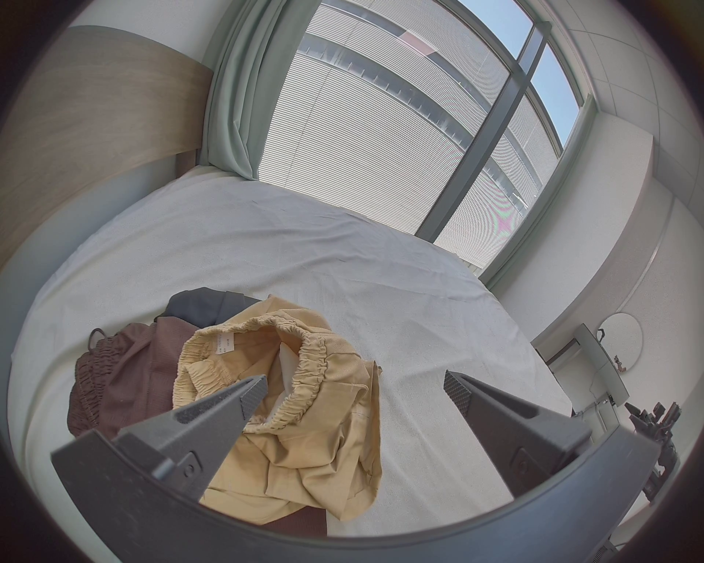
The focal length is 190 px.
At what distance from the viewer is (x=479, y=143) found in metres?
1.03

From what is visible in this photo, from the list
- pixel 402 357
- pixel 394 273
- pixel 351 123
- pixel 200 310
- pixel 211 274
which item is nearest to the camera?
pixel 200 310

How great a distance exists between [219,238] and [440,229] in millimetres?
1455

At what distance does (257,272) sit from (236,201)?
38.8 centimetres

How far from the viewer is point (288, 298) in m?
0.37

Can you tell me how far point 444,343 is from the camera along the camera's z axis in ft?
1.60

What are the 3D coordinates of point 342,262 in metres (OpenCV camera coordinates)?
(-0.028, -0.059, 0.578)

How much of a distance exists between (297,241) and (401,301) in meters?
0.36

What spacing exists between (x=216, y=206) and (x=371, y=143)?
920 millimetres

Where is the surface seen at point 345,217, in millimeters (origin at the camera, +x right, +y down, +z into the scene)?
(-34, -333, 953)

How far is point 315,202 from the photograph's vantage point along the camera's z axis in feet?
3.16

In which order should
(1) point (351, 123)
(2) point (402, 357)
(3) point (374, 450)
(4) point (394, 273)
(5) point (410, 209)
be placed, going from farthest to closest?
(5) point (410, 209) > (1) point (351, 123) > (4) point (394, 273) > (2) point (402, 357) > (3) point (374, 450)

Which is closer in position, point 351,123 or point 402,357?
point 402,357

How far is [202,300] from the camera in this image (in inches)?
8.92

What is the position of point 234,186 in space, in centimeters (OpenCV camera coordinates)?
(-49.4, -40.6, 67.2)

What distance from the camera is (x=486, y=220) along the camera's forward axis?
4.728 ft

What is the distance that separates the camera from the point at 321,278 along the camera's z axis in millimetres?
470

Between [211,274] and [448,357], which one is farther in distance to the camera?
[448,357]

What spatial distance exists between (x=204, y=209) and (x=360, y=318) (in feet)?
1.80

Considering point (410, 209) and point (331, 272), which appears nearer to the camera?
point (331, 272)

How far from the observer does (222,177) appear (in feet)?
2.20

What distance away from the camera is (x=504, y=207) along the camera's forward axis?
138.4 centimetres

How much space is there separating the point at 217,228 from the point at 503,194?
6.503 feet
